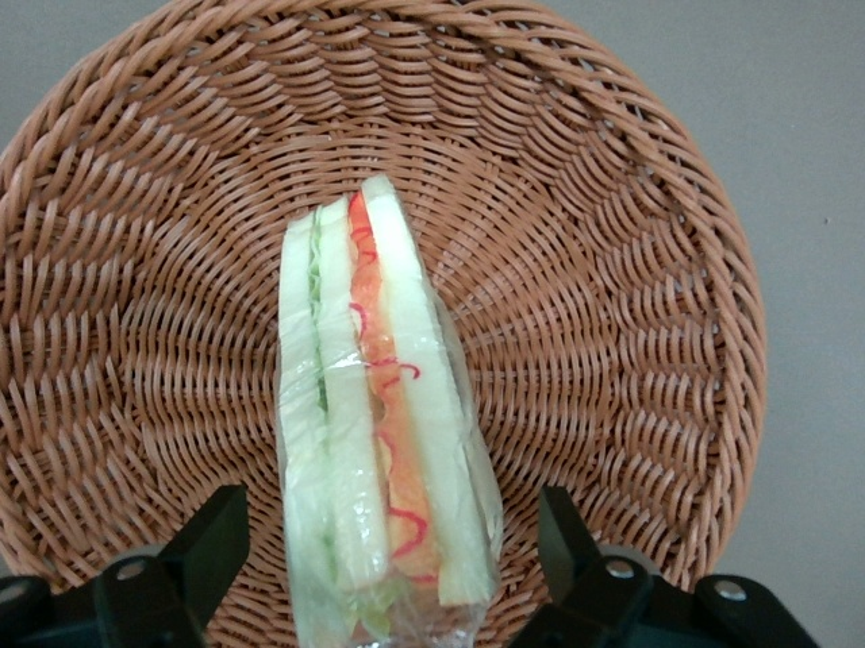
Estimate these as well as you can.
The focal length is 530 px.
Question: To get the basket at (623, 270) out of the picture by the longest sideways route, do I slide it left or right?
Answer: left

Question: If you had to point to where the basket at (623, 270) is, would you point right or left of centre?
Answer: right

